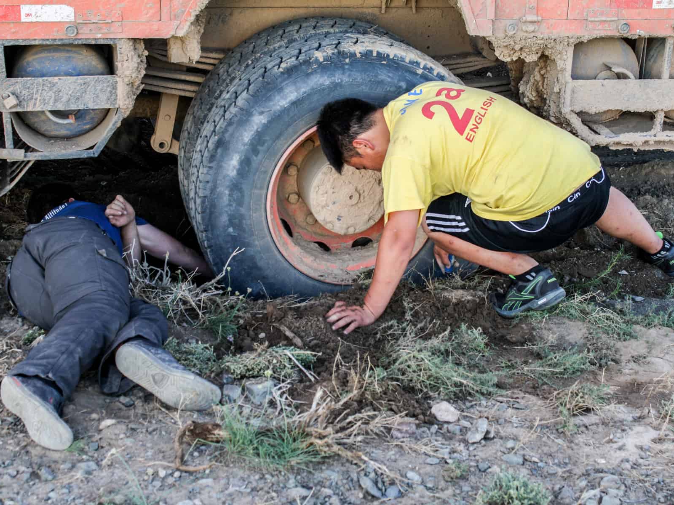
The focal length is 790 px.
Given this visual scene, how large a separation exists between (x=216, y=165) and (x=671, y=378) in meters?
2.02

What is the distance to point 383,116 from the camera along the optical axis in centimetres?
324

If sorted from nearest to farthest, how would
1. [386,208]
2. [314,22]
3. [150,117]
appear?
[386,208]
[314,22]
[150,117]

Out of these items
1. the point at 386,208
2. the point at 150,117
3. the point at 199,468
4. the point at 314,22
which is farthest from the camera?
the point at 150,117

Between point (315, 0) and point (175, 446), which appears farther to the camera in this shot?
point (315, 0)

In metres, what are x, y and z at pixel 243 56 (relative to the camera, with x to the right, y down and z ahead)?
(-0.41, -0.87, 3.48)

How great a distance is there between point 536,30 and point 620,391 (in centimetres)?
151

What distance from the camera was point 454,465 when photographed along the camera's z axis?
2.39 meters

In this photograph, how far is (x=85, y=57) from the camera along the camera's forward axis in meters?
3.06

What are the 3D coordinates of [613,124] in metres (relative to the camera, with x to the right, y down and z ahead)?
(1.28, -0.59, 3.65)

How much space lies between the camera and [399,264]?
3096 mm

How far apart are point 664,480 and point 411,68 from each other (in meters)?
1.94

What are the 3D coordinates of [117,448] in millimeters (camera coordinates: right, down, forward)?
(-687, 613, 2460)

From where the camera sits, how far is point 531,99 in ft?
12.0

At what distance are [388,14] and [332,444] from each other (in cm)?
221

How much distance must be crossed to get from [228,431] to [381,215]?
1622mm

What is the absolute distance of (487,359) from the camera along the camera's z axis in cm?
317

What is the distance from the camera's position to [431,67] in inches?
136

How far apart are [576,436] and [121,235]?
2.26 m

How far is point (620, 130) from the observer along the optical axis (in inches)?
143

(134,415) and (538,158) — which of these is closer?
(134,415)

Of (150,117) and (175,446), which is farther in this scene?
(150,117)

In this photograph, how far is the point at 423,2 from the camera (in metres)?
3.79
